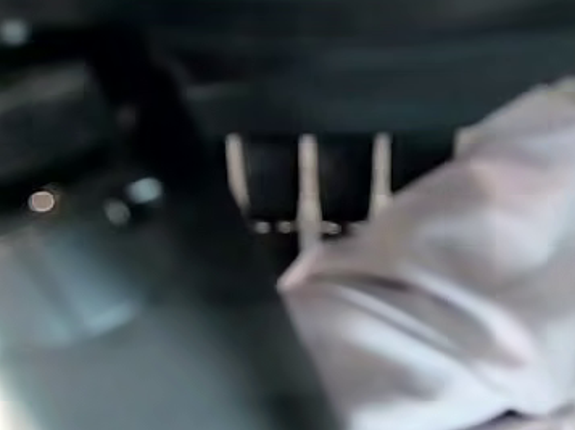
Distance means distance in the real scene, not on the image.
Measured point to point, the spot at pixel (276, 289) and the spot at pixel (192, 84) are 3 cm apart.
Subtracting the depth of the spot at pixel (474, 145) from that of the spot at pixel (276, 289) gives -4 cm.
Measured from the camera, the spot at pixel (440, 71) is 7 cm away.
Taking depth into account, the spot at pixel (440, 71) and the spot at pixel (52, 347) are 6 cm apart.
